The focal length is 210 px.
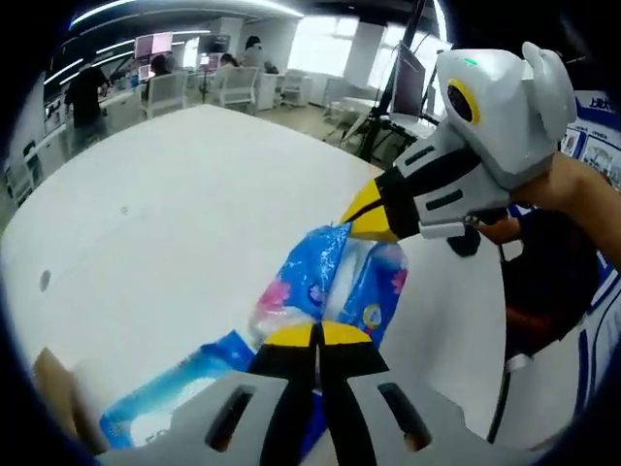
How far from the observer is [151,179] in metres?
0.27

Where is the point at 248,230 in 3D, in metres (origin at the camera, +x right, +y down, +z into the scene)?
(-0.086, -0.001, 0.244)

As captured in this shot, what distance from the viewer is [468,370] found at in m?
0.15

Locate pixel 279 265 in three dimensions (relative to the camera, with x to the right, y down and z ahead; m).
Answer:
(-0.042, 0.037, 0.219)

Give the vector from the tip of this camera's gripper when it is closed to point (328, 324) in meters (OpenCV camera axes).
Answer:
(0.008, 0.000, -0.023)

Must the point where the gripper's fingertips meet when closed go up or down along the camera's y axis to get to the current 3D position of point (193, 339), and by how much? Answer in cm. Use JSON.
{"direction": "down", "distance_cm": 4.6}

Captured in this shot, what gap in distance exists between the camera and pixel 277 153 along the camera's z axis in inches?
16.13

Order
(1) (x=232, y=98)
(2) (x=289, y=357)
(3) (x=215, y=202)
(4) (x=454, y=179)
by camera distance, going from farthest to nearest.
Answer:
1. (1) (x=232, y=98)
2. (3) (x=215, y=202)
3. (4) (x=454, y=179)
4. (2) (x=289, y=357)

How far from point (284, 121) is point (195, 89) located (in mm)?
1821

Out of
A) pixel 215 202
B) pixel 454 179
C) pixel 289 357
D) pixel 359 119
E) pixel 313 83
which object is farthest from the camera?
pixel 313 83

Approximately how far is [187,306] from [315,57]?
5.31 metres

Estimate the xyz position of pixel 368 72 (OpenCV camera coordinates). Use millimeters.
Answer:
(1061, -3355, 3287)

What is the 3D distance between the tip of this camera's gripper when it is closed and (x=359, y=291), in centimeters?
3.5

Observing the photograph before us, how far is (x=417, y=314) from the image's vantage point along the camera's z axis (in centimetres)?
20.8

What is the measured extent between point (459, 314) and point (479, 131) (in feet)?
0.80

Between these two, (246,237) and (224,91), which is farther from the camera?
(224,91)

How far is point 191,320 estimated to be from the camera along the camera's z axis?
150 mm

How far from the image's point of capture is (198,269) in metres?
0.19

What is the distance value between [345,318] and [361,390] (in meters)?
0.08

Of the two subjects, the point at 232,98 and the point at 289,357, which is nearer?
the point at 289,357

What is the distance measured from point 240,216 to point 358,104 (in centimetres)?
196.6

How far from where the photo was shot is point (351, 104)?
1.78m

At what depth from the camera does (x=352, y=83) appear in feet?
11.63

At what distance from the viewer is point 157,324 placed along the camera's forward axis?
0.439 feet

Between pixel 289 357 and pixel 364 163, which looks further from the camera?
pixel 364 163

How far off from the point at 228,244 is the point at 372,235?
0.536 ft

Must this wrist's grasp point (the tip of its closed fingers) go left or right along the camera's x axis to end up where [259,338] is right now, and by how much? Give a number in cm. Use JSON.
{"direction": "left", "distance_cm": 3.7}
